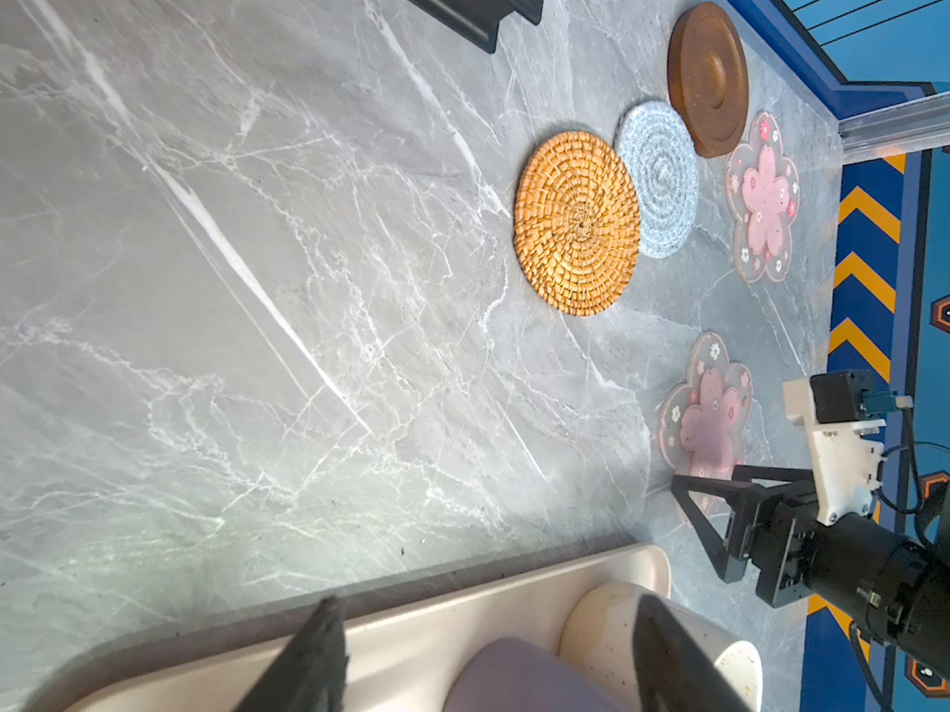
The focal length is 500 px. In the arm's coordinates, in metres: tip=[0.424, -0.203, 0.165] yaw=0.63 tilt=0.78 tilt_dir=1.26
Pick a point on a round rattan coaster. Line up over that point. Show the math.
Round rattan coaster: pixel (575, 211)
Spot straight below the gripper: (262, 463)
Offset right in the image ≈ 0.182 m
Offset up in the image ≈ 0.120 m
Image right, in the arm's axes = (cos(yaw), sin(yaw)) = (cos(0.63), sin(0.63)) = (0.808, 0.589)
Image up, in the arm's axes = (-sin(yaw), cos(yaw)) = (-0.589, 0.808)
Move = offset right · image right + offset up · image up = 0.182 · (0.808, 0.589) + 0.120 · (-0.589, 0.808) = (0.076, 0.204) m
Target = tip + move = (0.424, -0.203) + (0.076, 0.204) = (0.500, 0.001) m
Length of the move = √(0.076² + 0.204²) = 0.218 m
Lined up to begin with (within 0.02 m)? 0.218 ≥ 0.02, so no
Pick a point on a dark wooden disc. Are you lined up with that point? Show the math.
Dark wooden disc: pixel (708, 82)
Spot straight below the gripper: (262, 463)
Offset right in the image ≈ 0.341 m
Offset up in the image ≈ 0.239 m
Image right, in the arm's axes = (cos(yaw), sin(yaw)) = (cos(0.63), sin(0.63)) = (0.808, 0.589)
Image up, in the arm's axes = (-sin(yaw), cos(yaw)) = (-0.589, 0.808)
Move = offset right · image right + offset up · image up = 0.341 · (0.808, 0.589) + 0.239 · (-0.589, 0.808) = (0.135, 0.394) m
Target = tip + move = (0.424, -0.203) + (0.135, 0.394) = (0.559, 0.191) m
Length of the move = √(0.135² + 0.394²) = 0.416 m
Lined up (within 0.02 m)? 0.416 ≥ 0.02, so no
